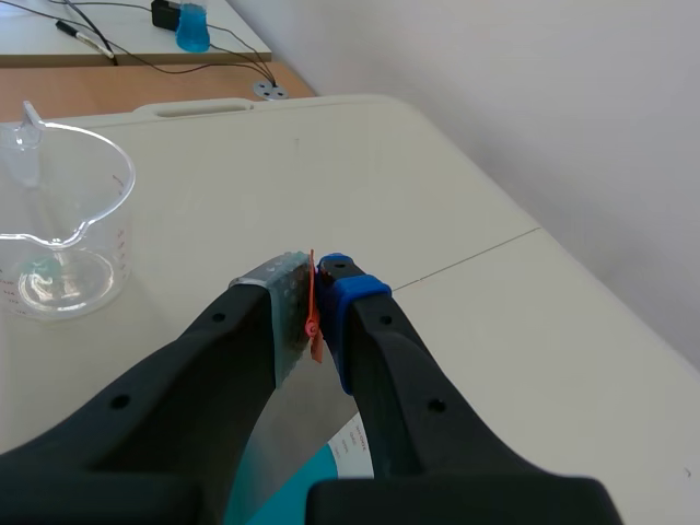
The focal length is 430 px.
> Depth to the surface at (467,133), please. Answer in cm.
About 67cm.
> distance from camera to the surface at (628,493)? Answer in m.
About 0.29m.
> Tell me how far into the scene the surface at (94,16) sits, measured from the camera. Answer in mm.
The camera is 856mm from the surface at (94,16).
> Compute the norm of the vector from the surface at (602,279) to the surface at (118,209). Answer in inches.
Close to 23in.
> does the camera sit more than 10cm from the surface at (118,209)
Yep
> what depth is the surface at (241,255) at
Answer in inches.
The depth is 13in.
